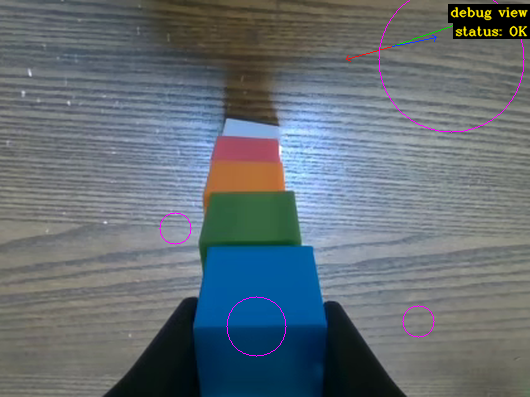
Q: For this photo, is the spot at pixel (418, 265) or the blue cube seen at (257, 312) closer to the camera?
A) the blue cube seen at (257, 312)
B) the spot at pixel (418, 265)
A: A
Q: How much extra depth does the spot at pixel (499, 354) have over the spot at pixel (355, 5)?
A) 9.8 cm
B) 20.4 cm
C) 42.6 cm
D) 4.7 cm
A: A
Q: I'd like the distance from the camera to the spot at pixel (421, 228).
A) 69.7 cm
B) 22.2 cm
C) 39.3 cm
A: B
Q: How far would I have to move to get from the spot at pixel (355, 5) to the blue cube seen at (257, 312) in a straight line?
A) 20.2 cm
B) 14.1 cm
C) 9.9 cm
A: B
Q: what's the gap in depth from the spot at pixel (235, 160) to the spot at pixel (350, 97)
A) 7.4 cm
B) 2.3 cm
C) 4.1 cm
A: C
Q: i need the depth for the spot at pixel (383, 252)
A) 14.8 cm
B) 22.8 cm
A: B
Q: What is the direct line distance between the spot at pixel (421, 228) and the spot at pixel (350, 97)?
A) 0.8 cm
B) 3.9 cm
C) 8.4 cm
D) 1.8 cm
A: C
